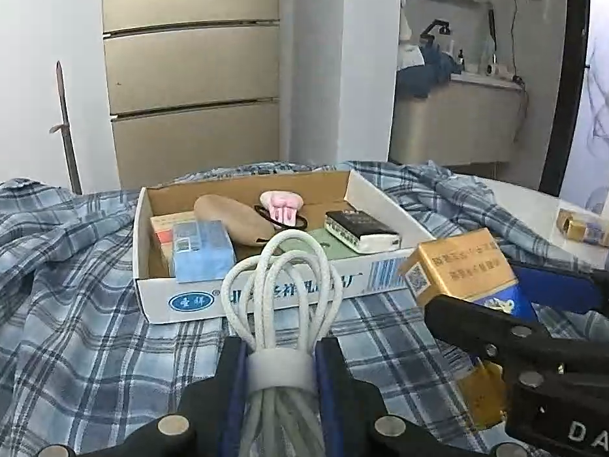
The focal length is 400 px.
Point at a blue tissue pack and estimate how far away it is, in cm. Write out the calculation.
Position in the image: (202, 251)
Edges: (172, 251), (234, 251)
Span in the image = 234 - 172 = 62 px
Actual span ≈ 4.2 cm
Distance = focal length × actual span / span in the image = 400 × 4.2 / 62 = 27.1 cm
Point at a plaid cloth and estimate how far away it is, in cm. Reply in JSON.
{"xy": [43, 304], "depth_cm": 26.8}
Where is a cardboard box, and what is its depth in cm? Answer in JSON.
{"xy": [166, 301], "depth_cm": 27.1}
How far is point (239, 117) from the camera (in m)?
1.201
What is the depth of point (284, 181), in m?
0.450
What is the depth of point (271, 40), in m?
1.113
